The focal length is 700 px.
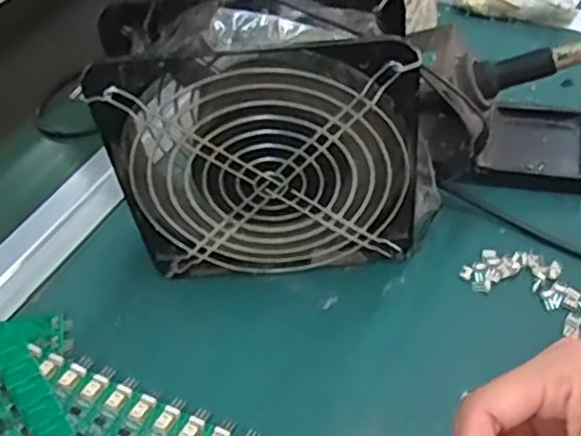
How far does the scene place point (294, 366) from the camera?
37.3 centimetres

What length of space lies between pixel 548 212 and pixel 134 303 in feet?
0.824

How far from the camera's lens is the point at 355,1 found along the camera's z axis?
33.8cm

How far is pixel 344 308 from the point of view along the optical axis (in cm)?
38.8

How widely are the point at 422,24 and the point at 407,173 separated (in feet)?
0.756

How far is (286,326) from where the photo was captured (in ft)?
1.272

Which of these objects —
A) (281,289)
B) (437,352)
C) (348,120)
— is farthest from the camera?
(281,289)

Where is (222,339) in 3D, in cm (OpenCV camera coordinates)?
(-3.7, 6.8, 38.9)

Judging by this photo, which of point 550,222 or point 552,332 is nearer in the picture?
point 552,332

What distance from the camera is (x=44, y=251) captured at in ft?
1.445

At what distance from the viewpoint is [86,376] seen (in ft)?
1.190

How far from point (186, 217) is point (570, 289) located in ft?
0.701

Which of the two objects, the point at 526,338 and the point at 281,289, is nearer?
the point at 526,338

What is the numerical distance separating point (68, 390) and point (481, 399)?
0.208 metres

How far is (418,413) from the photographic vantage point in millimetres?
340

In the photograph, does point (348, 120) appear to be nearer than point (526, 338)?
Yes

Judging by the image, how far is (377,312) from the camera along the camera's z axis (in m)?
0.381

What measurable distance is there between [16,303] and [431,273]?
23.9 cm

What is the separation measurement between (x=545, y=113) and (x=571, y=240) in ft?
0.357

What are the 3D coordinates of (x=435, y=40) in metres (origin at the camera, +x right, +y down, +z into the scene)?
(0.092, -0.111, 0.435)

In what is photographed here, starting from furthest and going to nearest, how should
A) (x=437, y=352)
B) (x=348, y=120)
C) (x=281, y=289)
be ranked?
(x=281, y=289), (x=437, y=352), (x=348, y=120)

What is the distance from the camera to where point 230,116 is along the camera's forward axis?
0.329m

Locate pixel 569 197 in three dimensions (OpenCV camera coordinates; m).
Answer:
(0.174, -0.013, 0.420)
